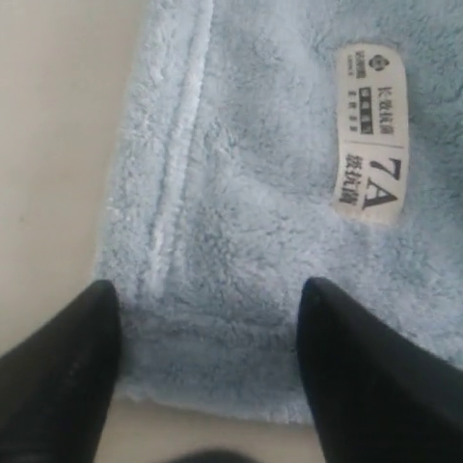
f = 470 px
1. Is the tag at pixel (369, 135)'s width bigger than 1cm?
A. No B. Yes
B
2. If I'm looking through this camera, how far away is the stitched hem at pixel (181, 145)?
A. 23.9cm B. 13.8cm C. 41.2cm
B
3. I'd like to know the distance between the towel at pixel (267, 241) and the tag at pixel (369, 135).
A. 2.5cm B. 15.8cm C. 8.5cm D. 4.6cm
D
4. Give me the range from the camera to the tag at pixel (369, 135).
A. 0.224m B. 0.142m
B
